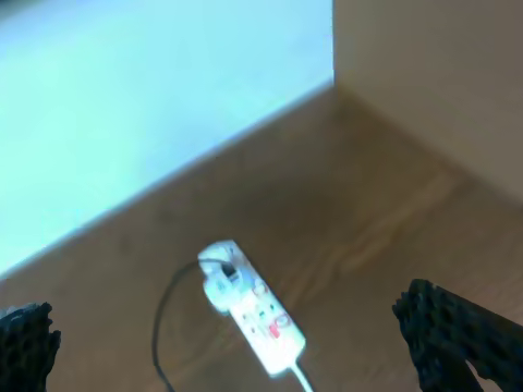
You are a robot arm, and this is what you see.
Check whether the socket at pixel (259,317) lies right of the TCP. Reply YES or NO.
YES
